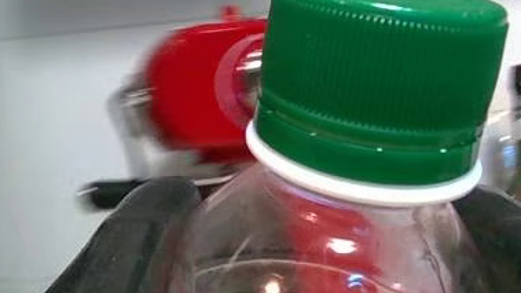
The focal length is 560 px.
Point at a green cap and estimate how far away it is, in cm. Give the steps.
Position in the image: (381, 68)
Edge pixels: (262, 61), (488, 99)
Size in the image = sqrt((488 - 262)^2 + (99 - 61)^2) = 229 px
Real size ≈ 2.7 cm
Distance = focal length * real size / size in the image = 560 * 2.7 / 229 = 6.6 cm
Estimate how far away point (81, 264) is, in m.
0.07
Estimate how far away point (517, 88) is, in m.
0.51
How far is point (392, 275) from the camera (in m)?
0.07
